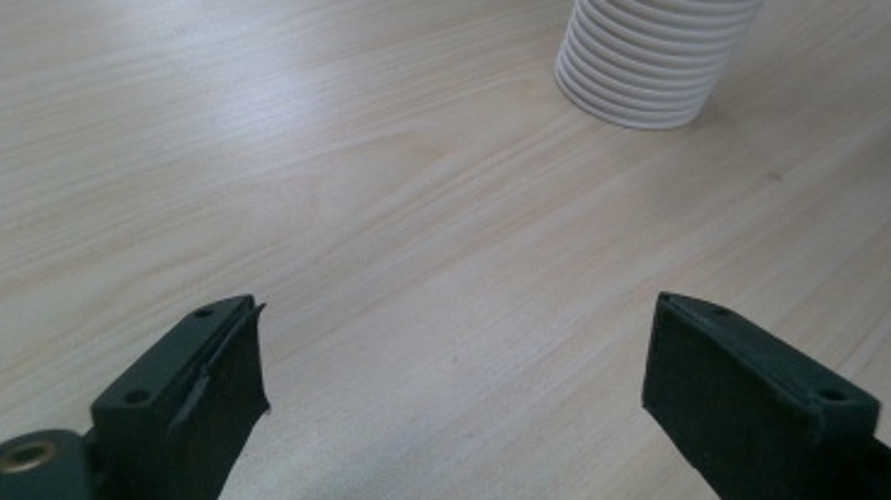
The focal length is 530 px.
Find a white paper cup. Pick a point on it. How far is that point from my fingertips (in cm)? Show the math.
Where the fingertips would meet: at (448, 326), depth ≈ 11.4 cm
White paper cup: at (647, 49), depth ≈ 21.4 cm
Ahead = object depth − fingertip depth = 21.4 − 11.4 = 10.0 cm
Right of the fingertips ≈ 9.0 cm
Down from the fingertips ≈ -10.6 cm
Total distance = √(ahead² + right² + down²) = √(10.0² + 9.0² + (-10.6)²) = 17.1 cm
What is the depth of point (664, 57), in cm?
21.4
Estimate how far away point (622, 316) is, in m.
0.180
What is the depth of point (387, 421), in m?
0.153
